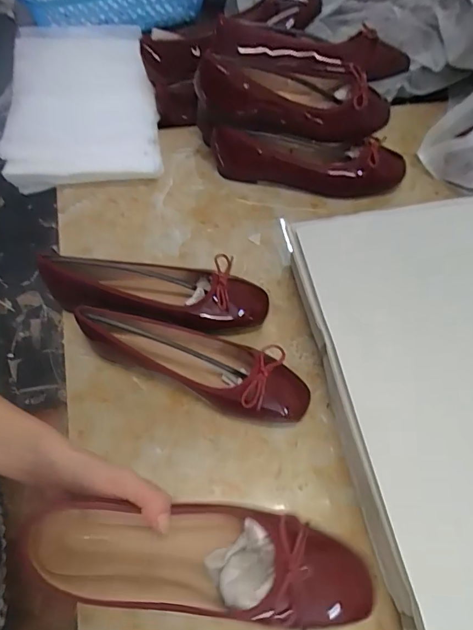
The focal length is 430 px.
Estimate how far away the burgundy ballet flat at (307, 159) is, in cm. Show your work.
Endpoints: (213, 157), (405, 172)
Real size ~ 26.2 cm
Size in pixels = sqrt((405 - 213)**2 + (172 - 157)**2) = 193 px
Depth = focal length * real size / size in pixels = 430 * 26.2 / 193 = 58.4 cm
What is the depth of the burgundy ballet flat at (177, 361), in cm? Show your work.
Endpoints: (92, 346), (311, 393)
Real size ~ 24.2 cm
Size in pixels = sqrt((311 - 92)**2 + (393 - 346)**2) = 224 px
Depth = focal length * real size / size in pixels = 430 * 24.2 / 224 = 46.5 cm
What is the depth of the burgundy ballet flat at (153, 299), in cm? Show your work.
Endpoints: (50, 294), (267, 294)
Real size ~ 25.1 cm
Size in pixels = 267 - 50 = 217 px
Depth = focal length * real size / size in pixels = 430 * 25.1 / 217 = 49.7 cm
